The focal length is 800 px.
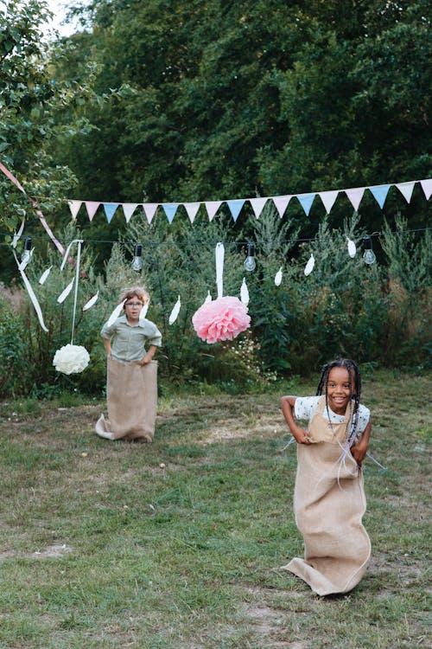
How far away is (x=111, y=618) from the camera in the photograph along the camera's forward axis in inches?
149

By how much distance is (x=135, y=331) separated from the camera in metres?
7.72

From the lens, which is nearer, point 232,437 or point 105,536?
point 105,536

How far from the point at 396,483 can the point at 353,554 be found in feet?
7.51

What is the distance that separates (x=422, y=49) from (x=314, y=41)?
121 inches

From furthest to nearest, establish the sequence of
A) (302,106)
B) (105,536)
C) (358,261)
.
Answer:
(302,106) > (358,261) > (105,536)

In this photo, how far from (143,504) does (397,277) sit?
7812 mm

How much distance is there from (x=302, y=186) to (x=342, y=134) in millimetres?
1354

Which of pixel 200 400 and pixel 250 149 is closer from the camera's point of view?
pixel 200 400

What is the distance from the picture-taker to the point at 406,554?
184 inches

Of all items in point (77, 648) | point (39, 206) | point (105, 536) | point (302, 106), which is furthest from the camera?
point (302, 106)

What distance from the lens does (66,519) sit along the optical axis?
17.6ft

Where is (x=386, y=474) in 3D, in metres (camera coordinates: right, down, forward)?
(1.39, 1.23, 6.54)

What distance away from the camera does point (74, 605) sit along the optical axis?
3.95 metres

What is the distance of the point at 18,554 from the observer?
4.71 metres

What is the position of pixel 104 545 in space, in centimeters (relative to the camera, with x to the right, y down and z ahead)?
(-67, 133, 483)

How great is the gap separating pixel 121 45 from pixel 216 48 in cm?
431

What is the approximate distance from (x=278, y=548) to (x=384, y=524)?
0.86m

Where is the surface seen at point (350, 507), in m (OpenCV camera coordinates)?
(0.70, 0.96, 4.19)

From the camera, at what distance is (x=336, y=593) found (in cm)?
403

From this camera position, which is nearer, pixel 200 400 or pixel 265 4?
pixel 200 400

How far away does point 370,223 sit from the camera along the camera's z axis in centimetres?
1586

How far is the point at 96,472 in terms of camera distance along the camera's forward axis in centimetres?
659
